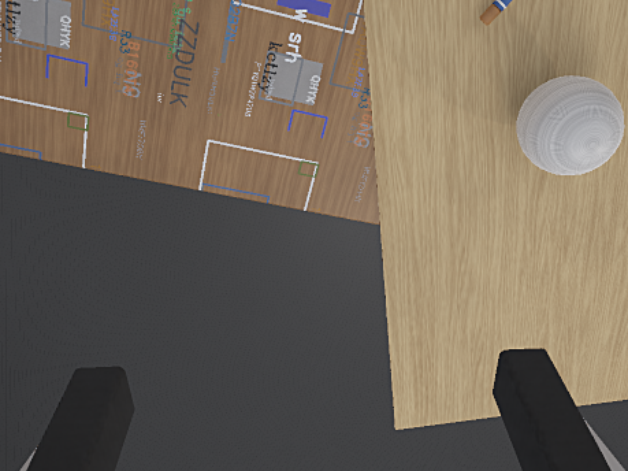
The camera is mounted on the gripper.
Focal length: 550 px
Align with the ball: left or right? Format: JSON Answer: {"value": "right"}
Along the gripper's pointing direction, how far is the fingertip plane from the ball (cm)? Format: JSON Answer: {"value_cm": 23.2}
